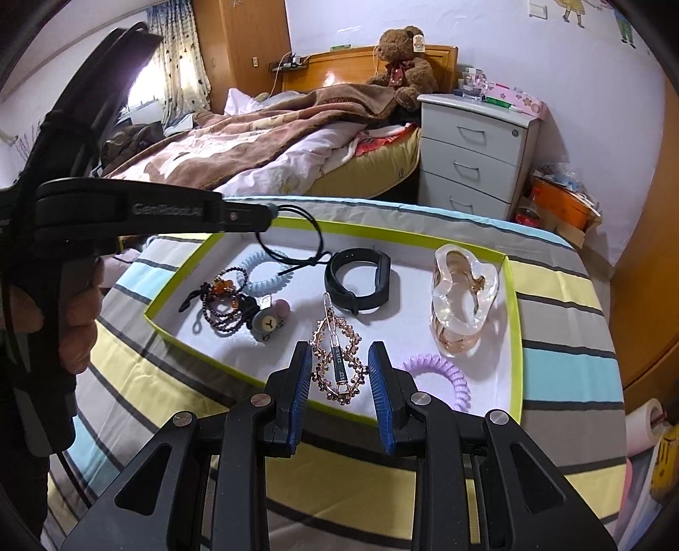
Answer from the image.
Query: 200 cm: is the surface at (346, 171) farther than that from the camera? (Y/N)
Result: N.
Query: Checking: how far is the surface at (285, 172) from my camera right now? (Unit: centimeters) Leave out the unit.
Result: 57.9
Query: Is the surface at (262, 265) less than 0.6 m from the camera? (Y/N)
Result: Y.
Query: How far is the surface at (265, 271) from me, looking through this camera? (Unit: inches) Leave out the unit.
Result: 9.5
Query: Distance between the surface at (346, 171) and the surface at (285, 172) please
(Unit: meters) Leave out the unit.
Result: 0.242
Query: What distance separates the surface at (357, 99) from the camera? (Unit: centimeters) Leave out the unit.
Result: 83.7
